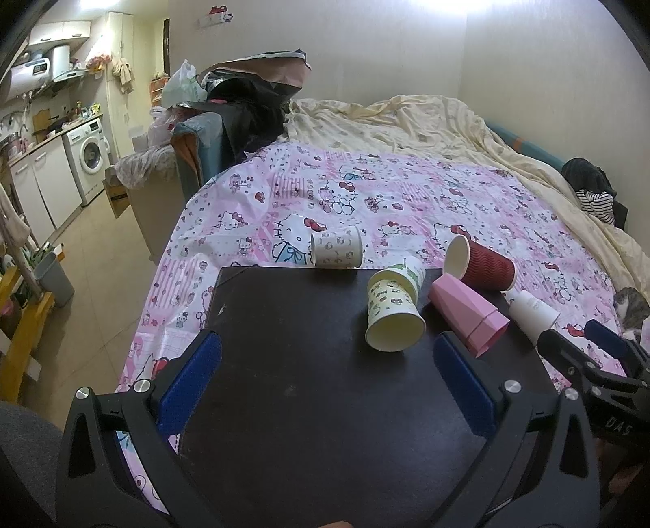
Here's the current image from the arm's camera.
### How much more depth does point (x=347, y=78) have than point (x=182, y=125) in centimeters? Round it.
92

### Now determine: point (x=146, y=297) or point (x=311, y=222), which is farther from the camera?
point (x=146, y=297)

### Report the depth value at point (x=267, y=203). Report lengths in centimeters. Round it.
54

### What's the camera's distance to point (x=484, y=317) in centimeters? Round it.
26

